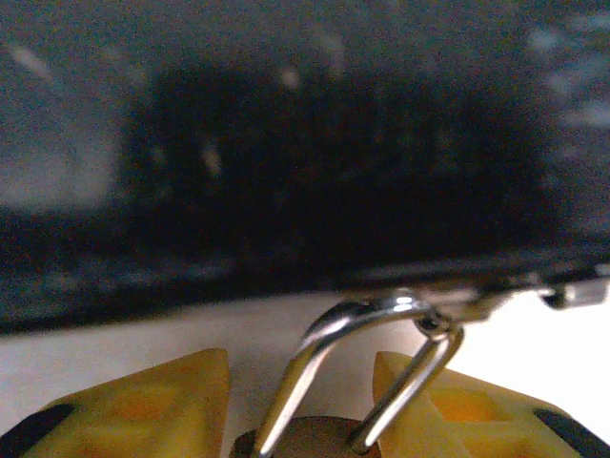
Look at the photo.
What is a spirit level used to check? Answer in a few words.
Whether a surface is level
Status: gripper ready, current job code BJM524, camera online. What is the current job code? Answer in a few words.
BJM524
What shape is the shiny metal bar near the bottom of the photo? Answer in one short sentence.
It is bent into a curved, upside-down U shape.
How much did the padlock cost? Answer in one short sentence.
I can't tell what it cost from the photo.
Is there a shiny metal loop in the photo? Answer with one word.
Yes
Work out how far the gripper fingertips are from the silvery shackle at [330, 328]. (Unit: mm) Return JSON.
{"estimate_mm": 45}
